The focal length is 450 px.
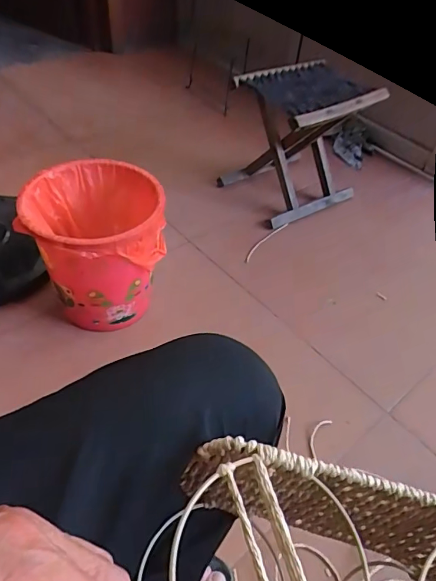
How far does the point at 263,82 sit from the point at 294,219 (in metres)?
0.37

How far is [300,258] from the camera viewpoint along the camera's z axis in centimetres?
111.2

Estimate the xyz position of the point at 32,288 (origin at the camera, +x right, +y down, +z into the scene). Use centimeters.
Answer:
(-39.8, -0.4, 95.8)

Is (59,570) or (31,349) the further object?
(31,349)

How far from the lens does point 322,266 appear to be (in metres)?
1.09

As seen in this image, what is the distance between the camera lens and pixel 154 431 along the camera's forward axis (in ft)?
0.97

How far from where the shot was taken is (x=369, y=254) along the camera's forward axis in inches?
45.36

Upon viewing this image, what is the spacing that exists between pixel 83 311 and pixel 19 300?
0.19 metres

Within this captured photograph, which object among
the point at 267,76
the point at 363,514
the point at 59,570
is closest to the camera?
the point at 59,570

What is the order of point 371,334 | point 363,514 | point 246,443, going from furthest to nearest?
1. point 371,334
2. point 363,514
3. point 246,443

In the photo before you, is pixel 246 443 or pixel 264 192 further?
pixel 264 192

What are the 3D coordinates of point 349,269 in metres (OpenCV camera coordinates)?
(0.321, -0.051, 1.094)

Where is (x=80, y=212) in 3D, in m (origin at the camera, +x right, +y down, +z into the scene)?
(-0.273, -0.155, 0.884)

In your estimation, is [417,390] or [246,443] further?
[417,390]

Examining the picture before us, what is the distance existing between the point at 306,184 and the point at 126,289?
2.388 ft

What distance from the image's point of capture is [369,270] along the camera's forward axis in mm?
1109

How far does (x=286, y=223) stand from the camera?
1.20 metres

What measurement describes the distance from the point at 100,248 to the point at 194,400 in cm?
47.1

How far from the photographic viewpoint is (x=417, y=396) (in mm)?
862

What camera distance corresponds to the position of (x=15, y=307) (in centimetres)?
92.2

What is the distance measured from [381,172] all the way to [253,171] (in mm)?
444

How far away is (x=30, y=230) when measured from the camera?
2.379ft

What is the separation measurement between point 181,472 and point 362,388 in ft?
2.06
